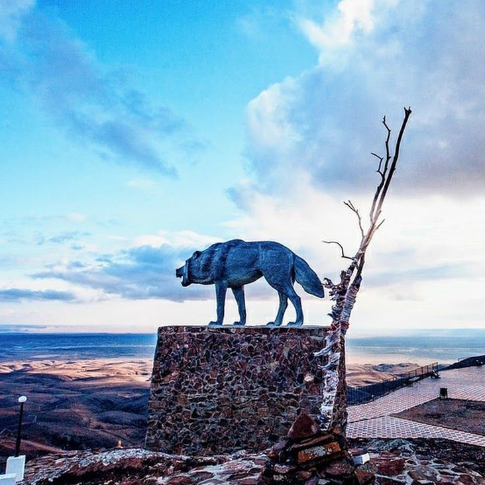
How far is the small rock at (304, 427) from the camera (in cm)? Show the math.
Edges: (310, 414), (290, 439)
Actual size ≈ 28.8 cm
Size in pixels = √((310 - 290)² + (439 - 414)²) = 32 px
Focal length ≈ 420 px
Distance from the camera = focal length × actual size / size in pixels = 420 × 28.8 / 32 = 378.0 cm
